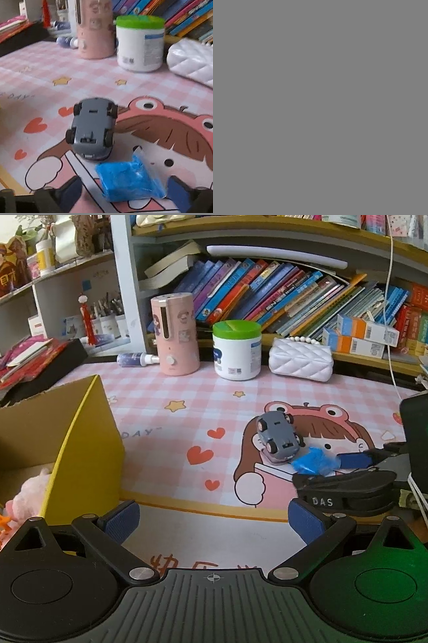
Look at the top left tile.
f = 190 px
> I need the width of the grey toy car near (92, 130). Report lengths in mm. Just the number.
41
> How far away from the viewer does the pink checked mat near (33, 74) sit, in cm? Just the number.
36.7
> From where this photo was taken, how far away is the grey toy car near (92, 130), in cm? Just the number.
17.0
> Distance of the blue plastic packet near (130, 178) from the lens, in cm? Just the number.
15.3
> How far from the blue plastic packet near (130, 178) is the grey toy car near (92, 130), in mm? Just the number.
55
